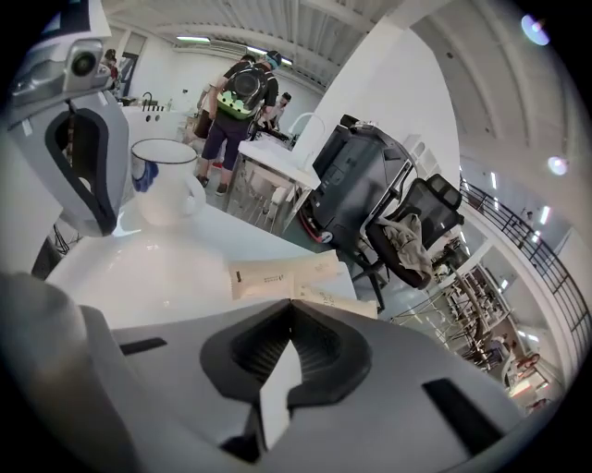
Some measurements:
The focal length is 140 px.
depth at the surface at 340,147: 139.5 cm
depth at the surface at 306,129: 112.9 cm
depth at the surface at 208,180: 151.0 cm
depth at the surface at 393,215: 105.6 cm
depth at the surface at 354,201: 105.7 cm
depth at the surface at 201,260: 15.4 cm
